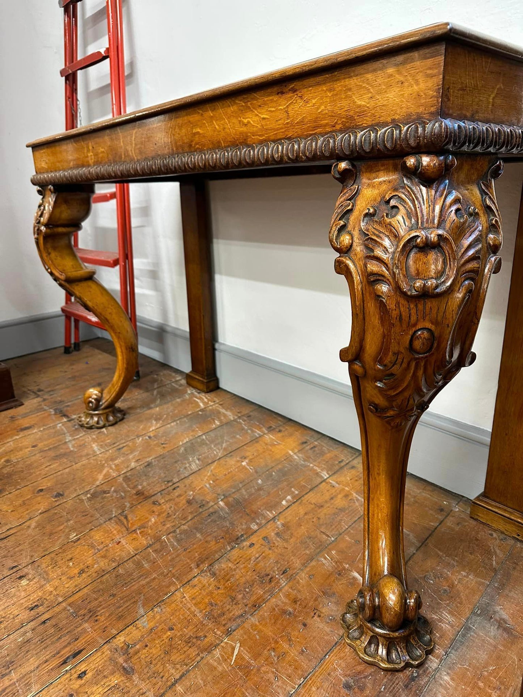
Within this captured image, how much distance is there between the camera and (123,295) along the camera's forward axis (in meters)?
1.88

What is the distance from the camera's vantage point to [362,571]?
0.91 m

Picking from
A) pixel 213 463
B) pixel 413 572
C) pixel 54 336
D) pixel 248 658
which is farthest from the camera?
pixel 54 336

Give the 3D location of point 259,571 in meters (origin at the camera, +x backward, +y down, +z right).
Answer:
(-0.92, 0.42, 0.00)

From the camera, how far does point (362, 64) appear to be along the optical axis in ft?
1.83

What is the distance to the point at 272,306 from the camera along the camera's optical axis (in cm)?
150

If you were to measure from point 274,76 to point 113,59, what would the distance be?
1378 mm

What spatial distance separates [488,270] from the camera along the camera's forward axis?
601 mm

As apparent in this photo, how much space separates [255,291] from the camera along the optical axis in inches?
60.6

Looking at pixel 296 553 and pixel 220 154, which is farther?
pixel 296 553

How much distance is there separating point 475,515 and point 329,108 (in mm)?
867

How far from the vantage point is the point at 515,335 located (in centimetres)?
91

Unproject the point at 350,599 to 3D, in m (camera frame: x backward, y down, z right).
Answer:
(-0.85, 0.43, 0.15)

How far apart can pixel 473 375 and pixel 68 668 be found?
0.93 metres

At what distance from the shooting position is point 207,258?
1.63 meters

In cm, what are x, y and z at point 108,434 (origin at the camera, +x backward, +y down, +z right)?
(-146, 26, -46)

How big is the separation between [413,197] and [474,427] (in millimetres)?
712

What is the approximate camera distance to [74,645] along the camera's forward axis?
0.78m

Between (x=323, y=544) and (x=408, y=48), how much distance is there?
848mm

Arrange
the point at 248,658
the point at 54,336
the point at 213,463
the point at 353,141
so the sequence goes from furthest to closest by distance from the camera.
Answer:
the point at 54,336 → the point at 213,463 → the point at 248,658 → the point at 353,141

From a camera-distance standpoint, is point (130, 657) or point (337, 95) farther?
point (130, 657)

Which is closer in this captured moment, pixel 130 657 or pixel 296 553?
pixel 130 657

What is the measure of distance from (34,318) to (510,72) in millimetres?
2127
